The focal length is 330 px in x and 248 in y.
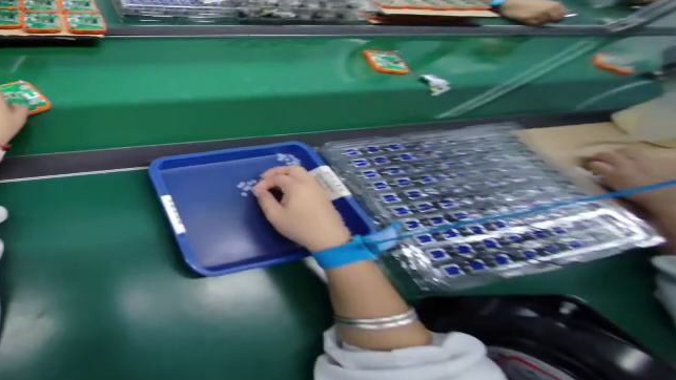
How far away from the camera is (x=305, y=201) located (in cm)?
37.2

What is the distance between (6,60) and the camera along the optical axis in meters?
0.437

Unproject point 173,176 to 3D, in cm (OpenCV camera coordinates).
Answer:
(-15.4, -1.3, 34.3)

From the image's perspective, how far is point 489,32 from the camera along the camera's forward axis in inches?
45.40

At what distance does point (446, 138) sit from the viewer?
632mm

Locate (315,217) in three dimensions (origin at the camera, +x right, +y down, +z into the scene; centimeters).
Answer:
(-1.7, 3.5, 36.7)

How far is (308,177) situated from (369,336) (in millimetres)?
182

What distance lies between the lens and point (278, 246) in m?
0.388

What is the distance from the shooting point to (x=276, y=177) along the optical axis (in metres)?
0.407

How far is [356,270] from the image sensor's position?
355 millimetres

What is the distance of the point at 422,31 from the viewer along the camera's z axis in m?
1.015

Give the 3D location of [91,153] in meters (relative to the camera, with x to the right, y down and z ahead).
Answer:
(-0.247, -0.046, 0.311)

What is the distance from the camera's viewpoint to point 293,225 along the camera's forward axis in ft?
1.198
